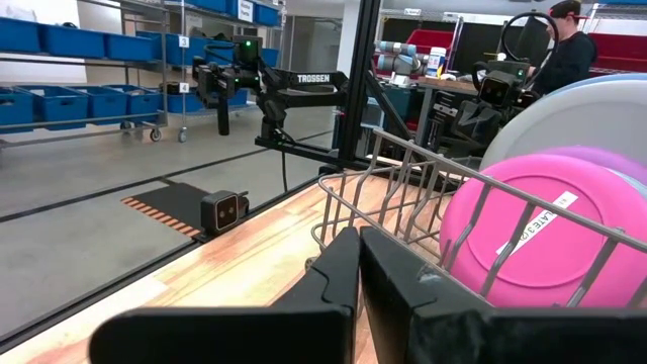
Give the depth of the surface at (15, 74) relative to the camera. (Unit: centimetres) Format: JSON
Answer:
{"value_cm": 276.5}
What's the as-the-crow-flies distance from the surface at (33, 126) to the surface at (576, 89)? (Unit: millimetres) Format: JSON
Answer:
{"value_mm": 3277}
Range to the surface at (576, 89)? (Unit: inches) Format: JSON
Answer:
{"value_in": 16.6}
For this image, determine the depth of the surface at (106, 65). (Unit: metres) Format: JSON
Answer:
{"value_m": 3.012}
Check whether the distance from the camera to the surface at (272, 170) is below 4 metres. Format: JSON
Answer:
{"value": true}
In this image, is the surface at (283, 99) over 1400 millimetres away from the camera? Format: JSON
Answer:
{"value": false}
